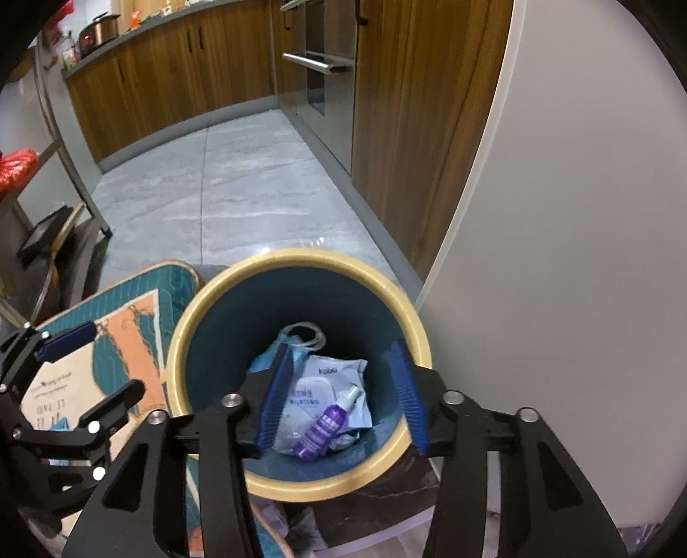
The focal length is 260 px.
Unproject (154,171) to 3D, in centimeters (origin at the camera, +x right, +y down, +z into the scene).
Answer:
(-91.0, -54.1, 94.0)

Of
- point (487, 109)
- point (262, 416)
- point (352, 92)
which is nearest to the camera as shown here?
point (262, 416)

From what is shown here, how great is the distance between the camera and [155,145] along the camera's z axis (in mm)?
1095

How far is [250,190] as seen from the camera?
79.7cm

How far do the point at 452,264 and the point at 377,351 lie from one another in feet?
0.54

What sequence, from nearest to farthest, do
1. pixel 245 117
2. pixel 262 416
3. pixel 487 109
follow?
pixel 262 416, pixel 487 109, pixel 245 117

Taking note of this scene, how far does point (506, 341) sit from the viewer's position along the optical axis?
165 mm

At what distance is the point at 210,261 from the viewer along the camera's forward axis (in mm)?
626

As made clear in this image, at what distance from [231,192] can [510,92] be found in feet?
2.85

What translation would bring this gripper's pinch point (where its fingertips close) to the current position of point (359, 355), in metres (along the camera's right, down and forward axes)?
(0.021, 0.068, 0.249)

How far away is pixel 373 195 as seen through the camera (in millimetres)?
555

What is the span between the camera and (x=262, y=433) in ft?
0.22

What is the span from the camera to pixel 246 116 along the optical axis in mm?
1244

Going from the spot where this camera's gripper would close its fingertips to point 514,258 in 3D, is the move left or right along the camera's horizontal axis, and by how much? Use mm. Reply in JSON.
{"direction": "right", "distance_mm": 105}

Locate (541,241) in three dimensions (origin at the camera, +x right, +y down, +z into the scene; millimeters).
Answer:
(110, -24, 117)

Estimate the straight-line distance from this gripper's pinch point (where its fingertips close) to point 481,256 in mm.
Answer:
119

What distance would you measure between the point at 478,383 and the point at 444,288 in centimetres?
9.7

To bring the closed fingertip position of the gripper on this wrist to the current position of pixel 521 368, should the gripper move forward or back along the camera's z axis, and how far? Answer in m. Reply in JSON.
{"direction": "forward", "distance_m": 0.026}

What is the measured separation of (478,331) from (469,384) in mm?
68

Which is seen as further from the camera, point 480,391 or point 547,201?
point 480,391

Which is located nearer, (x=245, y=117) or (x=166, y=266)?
(x=166, y=266)

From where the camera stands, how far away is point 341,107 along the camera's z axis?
0.54m

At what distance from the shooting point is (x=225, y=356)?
31.3 centimetres

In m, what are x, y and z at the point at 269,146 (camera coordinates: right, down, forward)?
(-0.320, -0.585, 0.987)

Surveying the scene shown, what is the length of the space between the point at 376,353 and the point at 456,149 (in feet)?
0.93

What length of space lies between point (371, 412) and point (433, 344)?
143mm

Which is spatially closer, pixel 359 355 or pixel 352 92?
pixel 359 355
